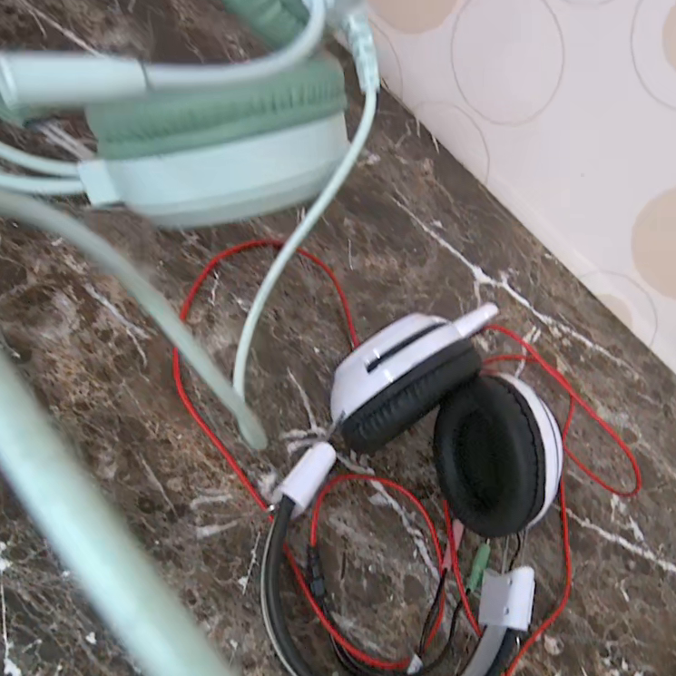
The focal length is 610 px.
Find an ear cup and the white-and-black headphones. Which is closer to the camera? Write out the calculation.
Ear cup: pixel (488, 433), depth ≈ 38.3 cm
White-and-black headphones: pixel (416, 369), depth ≈ 34.6 cm
Depths: 34.6 < 38.3
Answer: white-and-black headphones
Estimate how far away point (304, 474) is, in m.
0.33
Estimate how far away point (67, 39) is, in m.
0.44
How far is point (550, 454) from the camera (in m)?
0.37
